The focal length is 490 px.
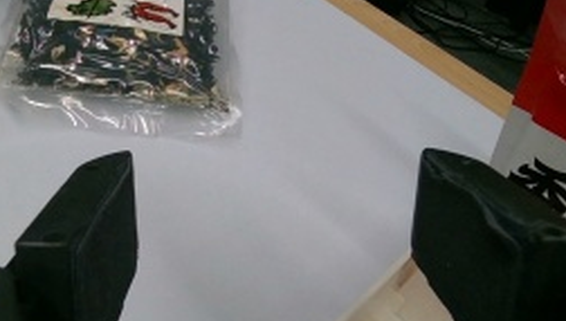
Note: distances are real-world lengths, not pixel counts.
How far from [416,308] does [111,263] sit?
216 mm

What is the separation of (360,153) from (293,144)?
50 mm

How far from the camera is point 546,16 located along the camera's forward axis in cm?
19.9

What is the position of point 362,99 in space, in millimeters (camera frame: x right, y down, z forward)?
(63, -49, 404)

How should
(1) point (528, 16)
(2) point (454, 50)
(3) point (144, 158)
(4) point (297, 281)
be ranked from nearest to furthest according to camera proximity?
(4) point (297, 281) < (3) point (144, 158) < (2) point (454, 50) < (1) point (528, 16)

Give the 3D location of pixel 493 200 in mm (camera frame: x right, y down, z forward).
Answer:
(32, 6, 80)

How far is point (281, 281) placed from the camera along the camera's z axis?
10.91 inches

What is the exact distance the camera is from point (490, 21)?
79.51 inches

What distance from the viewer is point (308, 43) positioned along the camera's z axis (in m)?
0.44

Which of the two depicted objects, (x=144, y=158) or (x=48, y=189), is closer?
(x=48, y=189)

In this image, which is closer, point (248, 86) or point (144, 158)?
point (144, 158)

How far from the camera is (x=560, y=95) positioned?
20.8 cm

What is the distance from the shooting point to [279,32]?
0.44 meters

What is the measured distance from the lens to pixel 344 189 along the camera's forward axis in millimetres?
334

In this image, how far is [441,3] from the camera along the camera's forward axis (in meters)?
2.04

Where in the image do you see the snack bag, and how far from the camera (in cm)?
(117, 21), 36.0 cm

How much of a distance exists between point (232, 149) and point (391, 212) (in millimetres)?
114

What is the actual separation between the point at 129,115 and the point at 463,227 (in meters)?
0.29
